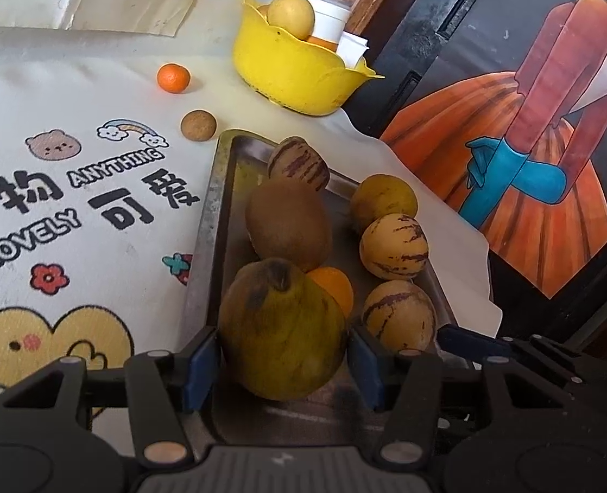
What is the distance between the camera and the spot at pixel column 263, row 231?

Around 22.9 cm.

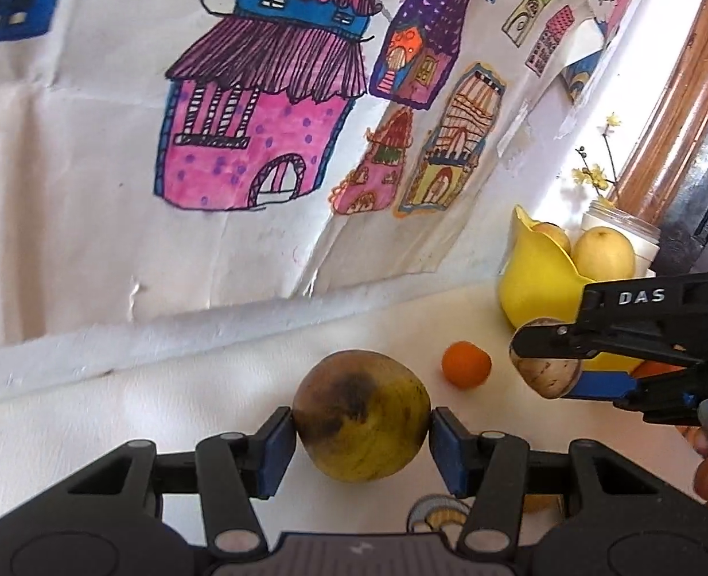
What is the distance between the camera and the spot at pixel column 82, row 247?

Around 10.7 cm.

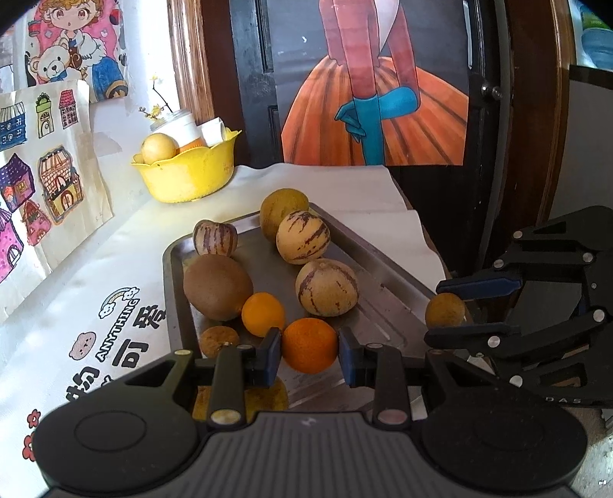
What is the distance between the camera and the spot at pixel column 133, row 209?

Around 46.6 cm.

